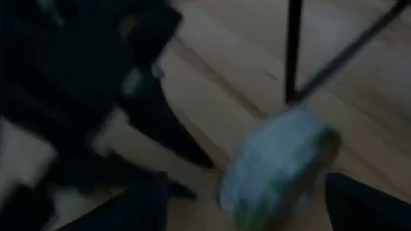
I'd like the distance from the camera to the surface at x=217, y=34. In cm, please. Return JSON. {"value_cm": 36.2}
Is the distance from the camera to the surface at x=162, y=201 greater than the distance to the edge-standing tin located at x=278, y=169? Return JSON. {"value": false}
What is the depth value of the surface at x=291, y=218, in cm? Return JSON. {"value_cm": 21.8}
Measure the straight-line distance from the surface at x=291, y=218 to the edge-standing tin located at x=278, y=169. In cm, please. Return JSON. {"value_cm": 6.4}
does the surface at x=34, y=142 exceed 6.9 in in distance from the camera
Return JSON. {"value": true}
